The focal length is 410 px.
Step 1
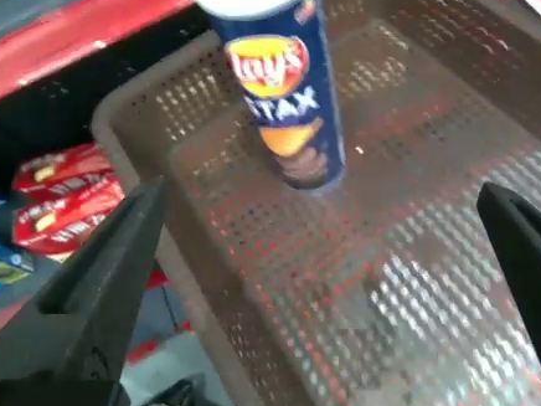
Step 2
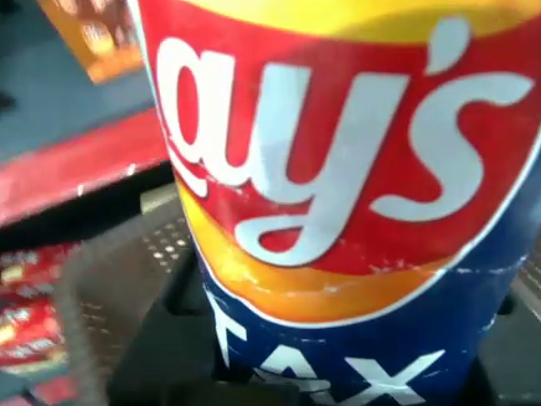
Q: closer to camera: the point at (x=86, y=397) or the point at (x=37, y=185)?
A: The point at (x=86, y=397).
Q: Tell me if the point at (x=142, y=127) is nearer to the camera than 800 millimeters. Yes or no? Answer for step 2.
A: Yes.
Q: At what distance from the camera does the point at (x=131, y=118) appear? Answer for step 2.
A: 331 millimeters.
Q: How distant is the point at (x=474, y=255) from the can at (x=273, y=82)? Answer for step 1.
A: 227 millimeters.
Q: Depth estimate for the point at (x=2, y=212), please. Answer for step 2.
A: 338 millimeters.
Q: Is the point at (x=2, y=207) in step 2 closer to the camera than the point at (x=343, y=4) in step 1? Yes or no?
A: Yes.
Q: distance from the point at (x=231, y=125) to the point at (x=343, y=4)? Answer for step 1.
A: 184 millimeters.
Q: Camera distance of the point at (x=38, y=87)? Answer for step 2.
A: 357 millimeters.
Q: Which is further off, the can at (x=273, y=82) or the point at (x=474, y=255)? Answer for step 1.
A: The point at (x=474, y=255).
